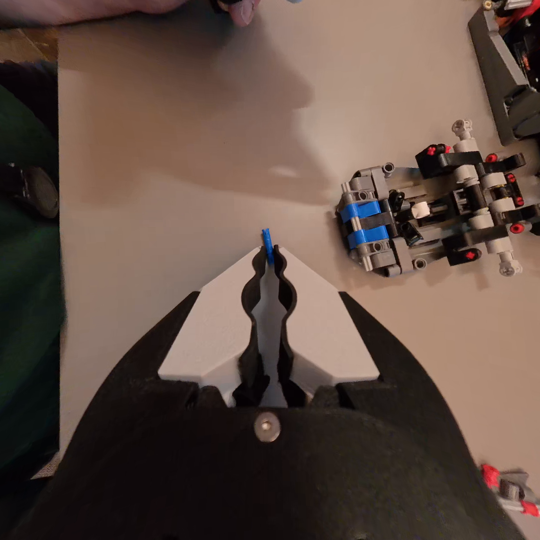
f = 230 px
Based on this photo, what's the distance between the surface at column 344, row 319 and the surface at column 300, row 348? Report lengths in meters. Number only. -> 0.021
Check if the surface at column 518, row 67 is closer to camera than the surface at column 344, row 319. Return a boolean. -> False
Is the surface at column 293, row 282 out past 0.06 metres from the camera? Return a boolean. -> True
